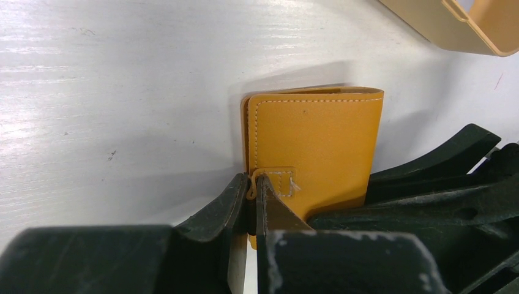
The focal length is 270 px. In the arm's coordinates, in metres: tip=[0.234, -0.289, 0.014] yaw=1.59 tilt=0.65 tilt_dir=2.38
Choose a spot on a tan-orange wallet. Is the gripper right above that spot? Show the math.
Tan-orange wallet: at (310, 127)
Spot straight below the gripper: (246, 171)
Offset right in the picture ~ 0.028 m
Offset up in the picture ~ 0.029 m
Picture right, in the arm's axes = (cos(yaw), sin(yaw)) = (cos(1.59), sin(1.59)) = (-0.019, 1.000)
Picture up, in the arm's axes = (-sin(yaw), cos(yaw)) = (-1.000, -0.019)
Move = offset right * picture right + offset up * picture up = 0.028 * (-0.019, 1.000) + 0.029 * (-1.000, -0.019) = (-0.030, 0.027) m
Goal = tip + move = (0.234, -0.289) + (-0.030, 0.027) = (0.204, -0.262) m
Length of the move = sqrt((-0.030)**2 + 0.027**2) = 0.040 m
Lined up (within 0.02 m)? 0.040 >= 0.02, so no
